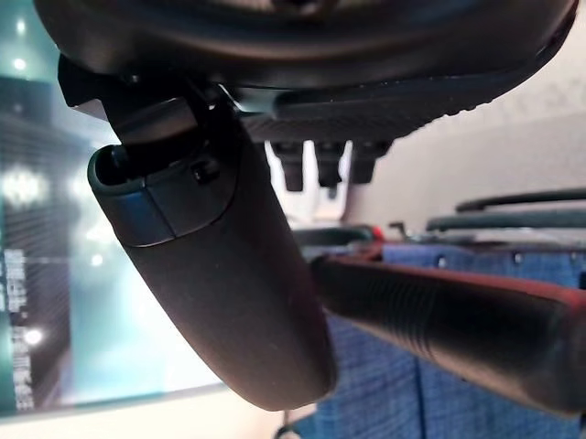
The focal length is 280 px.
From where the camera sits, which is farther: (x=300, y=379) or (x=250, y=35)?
(x=300, y=379)

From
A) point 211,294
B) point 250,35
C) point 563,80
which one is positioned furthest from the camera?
point 563,80

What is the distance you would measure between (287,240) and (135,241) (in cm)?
3.5

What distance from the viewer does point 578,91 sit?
2.031 ft

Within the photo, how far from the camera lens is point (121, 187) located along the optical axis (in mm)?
57

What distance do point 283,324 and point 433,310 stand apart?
0.038 metres

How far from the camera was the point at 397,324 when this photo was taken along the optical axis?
0.074 meters

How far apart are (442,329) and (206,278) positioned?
0.187ft

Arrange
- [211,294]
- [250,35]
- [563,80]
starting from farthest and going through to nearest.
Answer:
1. [563,80]
2. [211,294]
3. [250,35]

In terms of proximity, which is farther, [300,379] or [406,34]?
[300,379]

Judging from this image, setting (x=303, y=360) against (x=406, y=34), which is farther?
(x=303, y=360)

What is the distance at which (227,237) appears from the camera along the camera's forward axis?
0.061 metres

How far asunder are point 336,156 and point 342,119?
0.059m

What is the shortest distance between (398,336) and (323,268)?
0.110ft

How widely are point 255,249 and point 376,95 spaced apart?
0.044 meters

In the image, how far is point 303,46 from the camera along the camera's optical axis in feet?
0.157

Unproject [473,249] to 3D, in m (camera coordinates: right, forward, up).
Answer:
(0.166, 0.254, -0.019)

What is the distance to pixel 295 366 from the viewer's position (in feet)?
0.259

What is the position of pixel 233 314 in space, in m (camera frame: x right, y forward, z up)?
(-0.015, 0.069, -0.021)

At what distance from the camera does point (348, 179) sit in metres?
0.155

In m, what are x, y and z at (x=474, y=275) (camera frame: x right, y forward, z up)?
(0.047, 0.071, -0.012)

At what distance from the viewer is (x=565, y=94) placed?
25.35 inches

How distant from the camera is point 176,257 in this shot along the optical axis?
0.062 meters
